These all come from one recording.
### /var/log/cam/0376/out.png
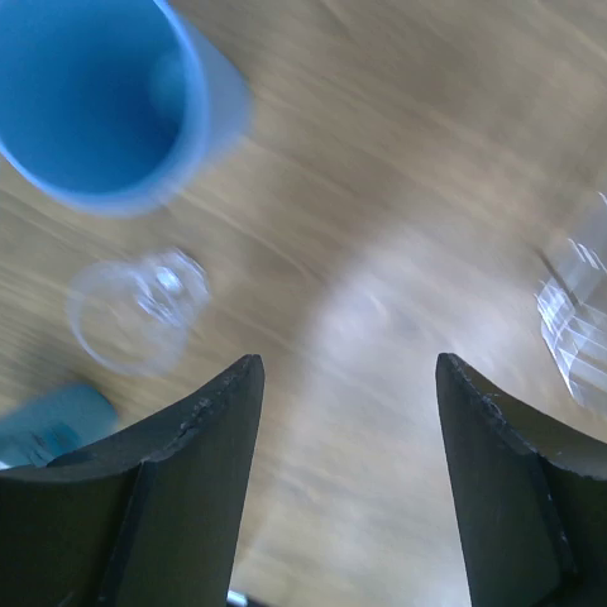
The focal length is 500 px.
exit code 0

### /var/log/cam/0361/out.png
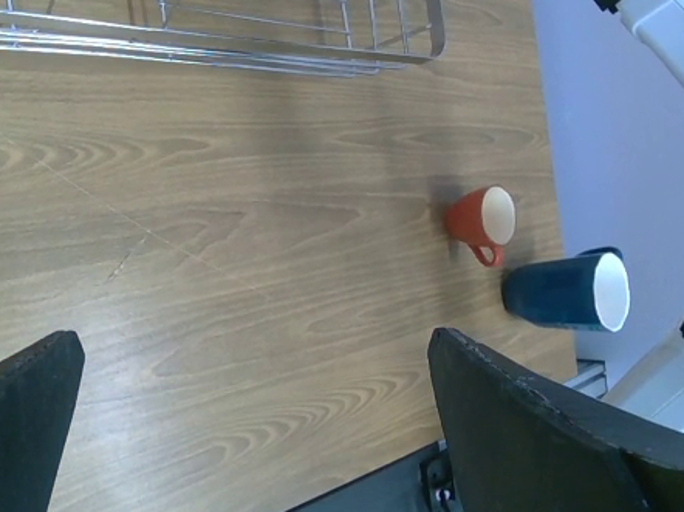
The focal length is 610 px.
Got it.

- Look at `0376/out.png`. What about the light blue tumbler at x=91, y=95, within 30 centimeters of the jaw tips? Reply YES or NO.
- YES
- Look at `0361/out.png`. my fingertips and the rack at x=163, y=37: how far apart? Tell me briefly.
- The distance from the fingertips to the rack at x=163, y=37 is 37.2 centimeters.
